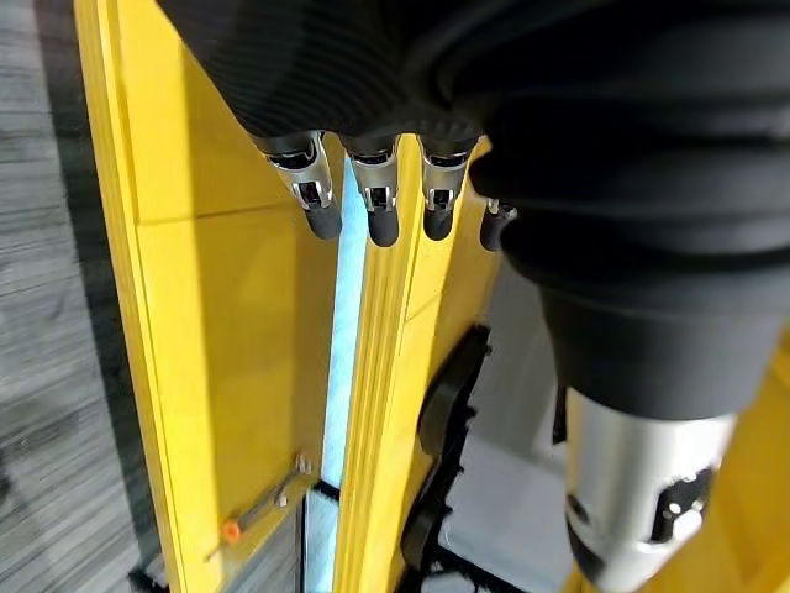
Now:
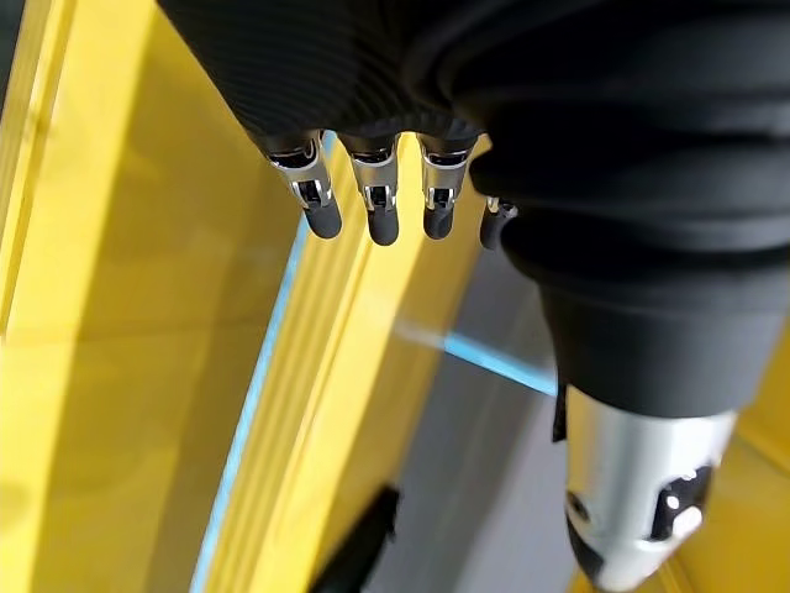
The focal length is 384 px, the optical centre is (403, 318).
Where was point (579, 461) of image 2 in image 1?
on the gripper
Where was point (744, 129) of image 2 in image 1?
on the gripper
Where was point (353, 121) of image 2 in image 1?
on the gripper
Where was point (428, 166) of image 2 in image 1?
on the gripper
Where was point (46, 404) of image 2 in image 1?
[161, 352]
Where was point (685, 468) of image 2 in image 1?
on the gripper
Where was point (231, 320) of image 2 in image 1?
[307, 277]
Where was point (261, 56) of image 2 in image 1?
on the gripper
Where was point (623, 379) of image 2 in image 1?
on the gripper
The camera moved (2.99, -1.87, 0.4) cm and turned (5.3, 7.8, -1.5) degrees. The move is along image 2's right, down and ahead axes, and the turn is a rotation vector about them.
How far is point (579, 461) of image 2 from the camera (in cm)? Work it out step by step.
Same point in image 1: it moves with the camera, so can't triangulate
Depth: about 7.5 cm
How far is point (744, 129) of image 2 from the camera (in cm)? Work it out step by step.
Same point in image 1: it moves with the camera, so can't triangulate
Depth: about 4.4 cm
